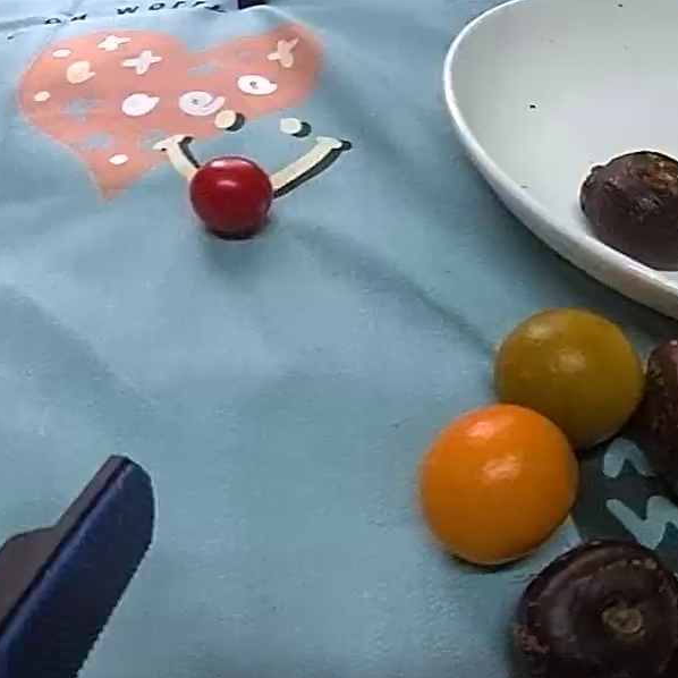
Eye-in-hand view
**Question:** After a vertical flip (top swapped with bottom), which half of the image would the red tomato at pixel (x=230, y=193) be in, right or left?
Options: right | left
**Answer:** left

**Question:** If you had to point to where the white plate at pixel (x=558, y=79) is, would you point left or right of centre?
Options: right | left
**Answer:** right

